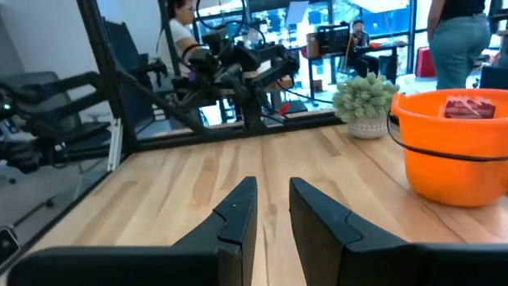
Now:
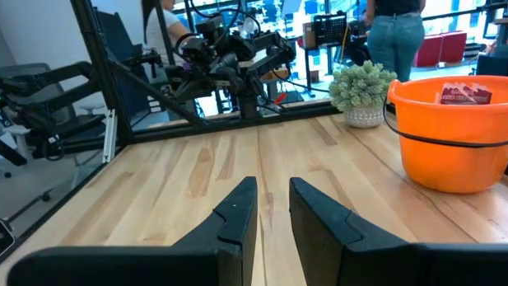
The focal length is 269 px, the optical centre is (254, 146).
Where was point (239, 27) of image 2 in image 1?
[243, 37]
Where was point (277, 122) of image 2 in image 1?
[281, 132]
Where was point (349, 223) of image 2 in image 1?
on the gripper
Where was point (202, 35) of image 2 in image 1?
[207, 46]
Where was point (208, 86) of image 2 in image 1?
[213, 95]
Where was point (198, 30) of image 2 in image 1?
[204, 40]
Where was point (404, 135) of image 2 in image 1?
[408, 147]
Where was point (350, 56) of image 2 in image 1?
[353, 66]
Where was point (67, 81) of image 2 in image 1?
[75, 90]
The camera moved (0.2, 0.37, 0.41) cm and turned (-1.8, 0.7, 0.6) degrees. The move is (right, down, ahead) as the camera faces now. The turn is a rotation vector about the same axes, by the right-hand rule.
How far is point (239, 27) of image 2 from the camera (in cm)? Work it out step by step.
Match in image 1: (243, 37)
Lens distortion: small
Corrected for the turn = (243, 37) rotated by (1.8, -0.7, -0.6) degrees = (238, 27)
Parallax in x = 238 - 239 = -1 px, too small to triangulate
Depth ~ 65.4 cm
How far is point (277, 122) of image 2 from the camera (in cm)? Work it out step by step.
Match in image 1: (281, 132)
Lens distortion: small
Corrected for the turn = (281, 132) rotated by (1.8, -0.7, -0.6) degrees = (278, 123)
Parallax in x = 278 - 277 = 1 px, too small to triangulate
Depth ~ 75.8 cm
